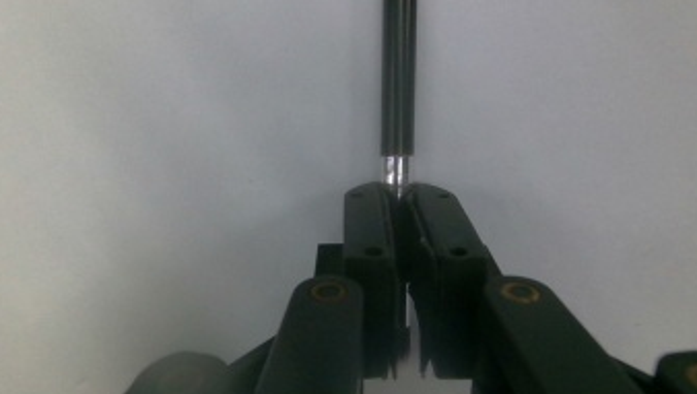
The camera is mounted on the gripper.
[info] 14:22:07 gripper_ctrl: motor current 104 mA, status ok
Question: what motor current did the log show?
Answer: 104 mA

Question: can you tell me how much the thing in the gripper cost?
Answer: i can't tell what it cost from a photo.

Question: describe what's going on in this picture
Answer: a black two-fingered gripper reaches in from the bottom and its jaws are closed around the shiny metal end of a slim dark rod. the rod points up toward the top of the photo, and behind it is a plain pale surface.

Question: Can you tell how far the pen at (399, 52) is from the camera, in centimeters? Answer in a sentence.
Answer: The estimated depth of the pen at (399, 52) from the camera is 9.7 centimeters.

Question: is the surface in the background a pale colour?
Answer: yes, it is

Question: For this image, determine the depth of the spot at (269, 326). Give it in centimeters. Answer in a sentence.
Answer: From the look of it, the spot at (269, 326) is 11.5 centimeters from the camera.

